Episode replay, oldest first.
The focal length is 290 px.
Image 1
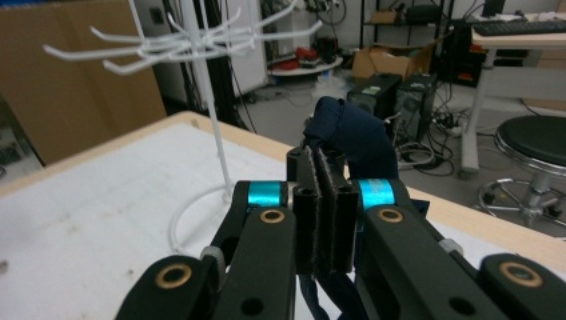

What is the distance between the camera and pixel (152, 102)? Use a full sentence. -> The depth of pixel (152, 102) is 197.8 centimetres.
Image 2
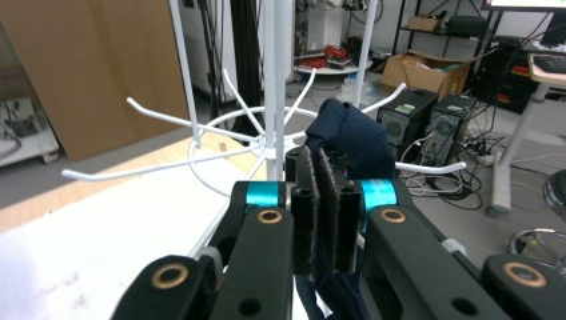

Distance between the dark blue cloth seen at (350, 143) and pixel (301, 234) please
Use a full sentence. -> The estimated distance from pixel (301, 234) to the dark blue cloth seen at (350, 143) is 5.2 centimetres.
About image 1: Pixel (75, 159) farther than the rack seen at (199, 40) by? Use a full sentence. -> Subtracting the depth of the rack seen at (199, 40) from that of pixel (75, 159) gives 33.1 centimetres.
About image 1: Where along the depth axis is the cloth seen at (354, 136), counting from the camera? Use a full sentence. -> Looking through the camera, the cloth seen at (354, 136) is about 11.5 centimetres away.
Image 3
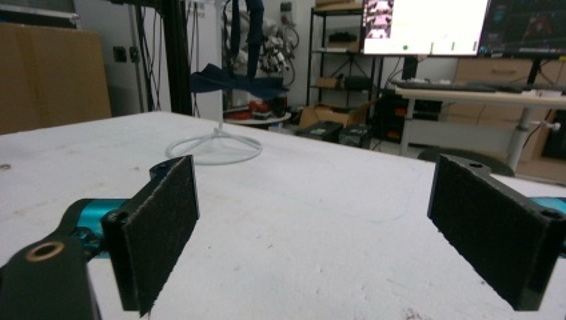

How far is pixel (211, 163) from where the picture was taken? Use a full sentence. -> The distance from the camera to pixel (211, 163) is 37.1 centimetres.
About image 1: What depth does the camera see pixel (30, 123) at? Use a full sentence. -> By my estimate, pixel (30, 123) is 155.3 centimetres from the camera.
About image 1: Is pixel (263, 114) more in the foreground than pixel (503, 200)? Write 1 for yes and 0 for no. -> 0
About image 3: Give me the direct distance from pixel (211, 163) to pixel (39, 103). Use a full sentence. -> The vector from pixel (211, 163) to pixel (39, 103) has a length of 182.1 centimetres.
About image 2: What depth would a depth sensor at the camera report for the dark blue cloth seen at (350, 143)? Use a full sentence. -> The dark blue cloth seen at (350, 143) has a depth from the camera of 11.9 centimetres.
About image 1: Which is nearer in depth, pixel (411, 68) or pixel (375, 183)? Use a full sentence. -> From the camera's viewpoint, the closer of pixel (411, 68) and pixel (375, 183) is pixel (375, 183).
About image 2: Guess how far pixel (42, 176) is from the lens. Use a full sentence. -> The camera is separated from pixel (42, 176) by 159.5 centimetres.
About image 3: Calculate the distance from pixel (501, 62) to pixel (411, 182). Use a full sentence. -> As the crow flies, pixel (501, 62) to pixel (411, 182) is 229.2 centimetres.
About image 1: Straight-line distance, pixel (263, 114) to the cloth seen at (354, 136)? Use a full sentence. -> The distance of pixel (263, 114) from the cloth seen at (354, 136) is about 238.2 centimetres.
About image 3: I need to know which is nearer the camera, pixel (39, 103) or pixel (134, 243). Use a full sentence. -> Of pixel (39, 103) and pixel (134, 243), the one in front from the camera's view is pixel (134, 243).
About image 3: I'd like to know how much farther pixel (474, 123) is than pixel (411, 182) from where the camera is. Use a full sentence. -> Measured from the camera, pixel (474, 123) sits behind pixel (411, 182) by 180.1 centimetres.
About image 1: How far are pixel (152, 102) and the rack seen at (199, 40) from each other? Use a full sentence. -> The distance of pixel (152, 102) from the rack seen at (199, 40) is about 194.8 centimetres.
